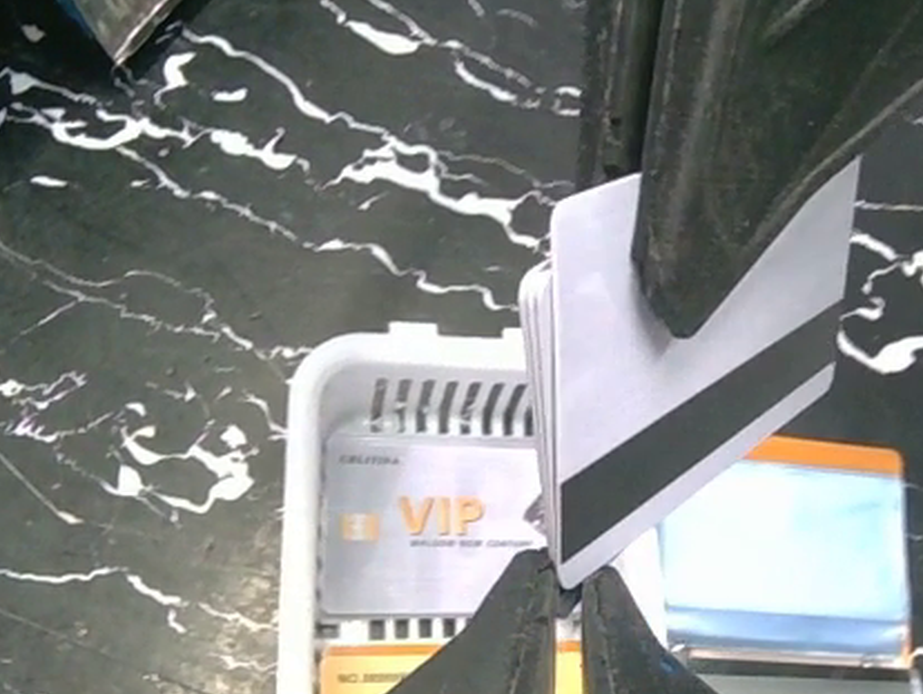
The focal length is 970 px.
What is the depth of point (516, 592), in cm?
12.6
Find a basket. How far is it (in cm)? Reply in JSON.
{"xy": [418, 382], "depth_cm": 30.0}
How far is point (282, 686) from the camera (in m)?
0.251
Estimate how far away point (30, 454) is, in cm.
29.2
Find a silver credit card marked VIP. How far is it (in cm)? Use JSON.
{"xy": [429, 498], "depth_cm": 30.8}
